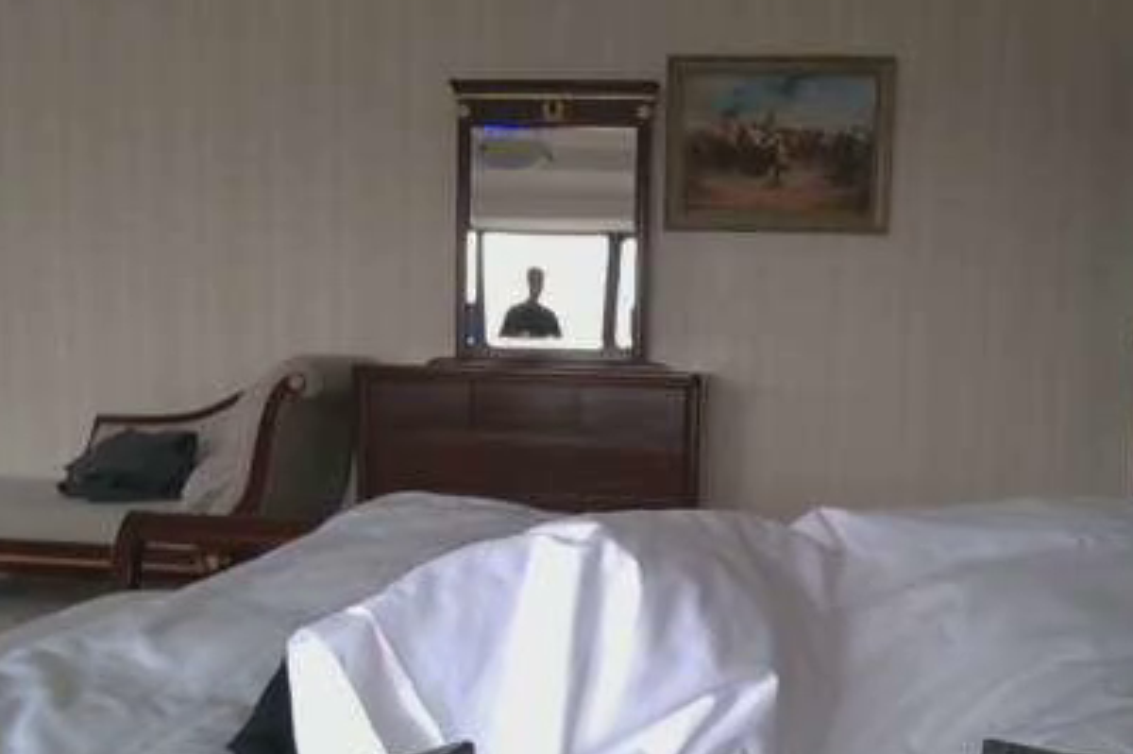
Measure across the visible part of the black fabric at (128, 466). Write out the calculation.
Actual size ≈ 41.3 cm
Edges: (69, 466), (191, 466)
Apparent size = 191 - 69 = 122 px
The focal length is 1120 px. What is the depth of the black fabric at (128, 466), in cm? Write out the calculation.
Depth = focal length × actual size / apparent size = 1120 × 41.3 / 122 = 379.1 cm
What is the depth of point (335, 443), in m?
3.96
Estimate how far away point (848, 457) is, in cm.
412.6
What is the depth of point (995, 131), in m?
3.93
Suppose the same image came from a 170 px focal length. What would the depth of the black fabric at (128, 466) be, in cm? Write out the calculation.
Depth = focal length × actual size / apparent size = 170 × 41.3 / 122 = 57.5 cm
